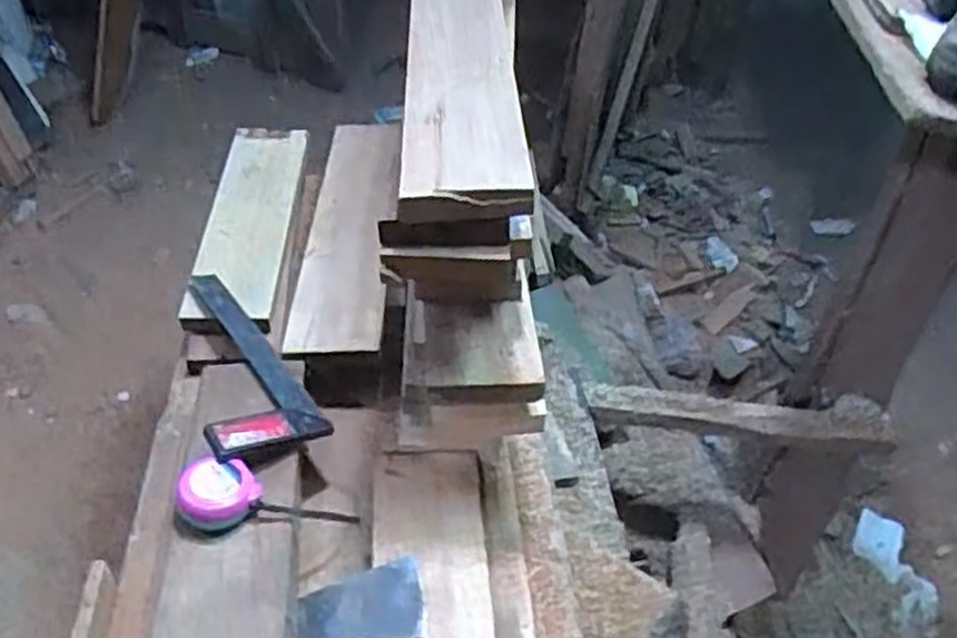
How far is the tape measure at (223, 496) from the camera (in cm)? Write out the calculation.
Opposite edges: (174, 494), (262, 494)
Real span ≈ 7.8 cm
Apparent span = 262 − 174 = 88 px
Focal length ≈ 860 px
Depth = focal length × real span / apparent span = 860 × 7.8 / 88 = 76.2 cm
